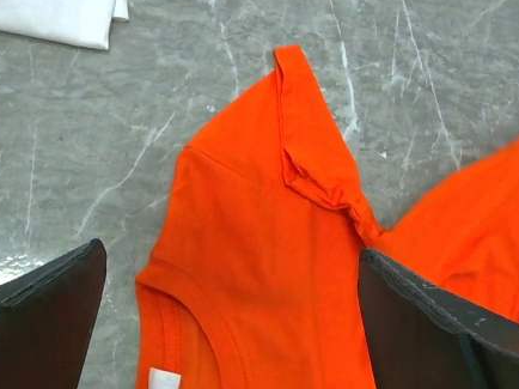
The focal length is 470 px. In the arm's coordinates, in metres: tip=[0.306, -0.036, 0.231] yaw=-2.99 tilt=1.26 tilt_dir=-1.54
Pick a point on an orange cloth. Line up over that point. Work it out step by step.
Orange cloth: at (245, 287)
Going straight down, the gripper lands at: (141, 322)
Error right in the picture ≈ 0.077 m
Error up in the picture ≈ 0.030 m
Picture right, in the arm's axes = (cos(yaw), sin(yaw)) = (cos(-2.99), sin(-2.99)) = (-0.989, -0.151)
Picture up, in the arm's axes = (-sin(yaw), cos(yaw)) = (0.151, -0.989)
Move = error right × picture right + error up × picture up = 0.077 × (-0.989, -0.151) + 0.030 × (0.151, -0.989) = (-0.072, -0.041) m
Target = tip + move = (0.306, -0.036) + (-0.072, -0.041) = (0.234, -0.077) m
Distance to move = √((-0.072)² + (-0.041)²) = 0.083 m
Already lined up (within 0.02 m)? 0.083 ≥ 0.02, so no
